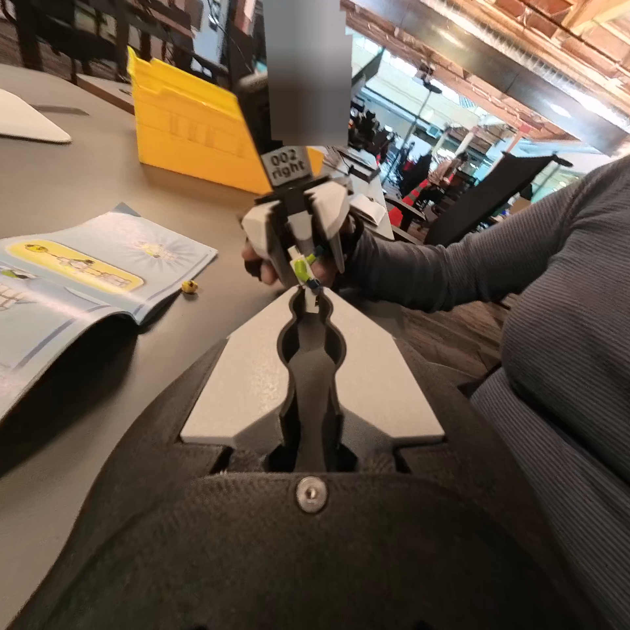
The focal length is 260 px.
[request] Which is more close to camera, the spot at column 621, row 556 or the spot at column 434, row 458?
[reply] the spot at column 434, row 458
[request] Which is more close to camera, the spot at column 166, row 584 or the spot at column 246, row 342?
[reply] the spot at column 166, row 584
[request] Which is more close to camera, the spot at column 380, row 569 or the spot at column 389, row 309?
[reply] the spot at column 380, row 569
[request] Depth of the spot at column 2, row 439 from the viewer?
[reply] 114 mm
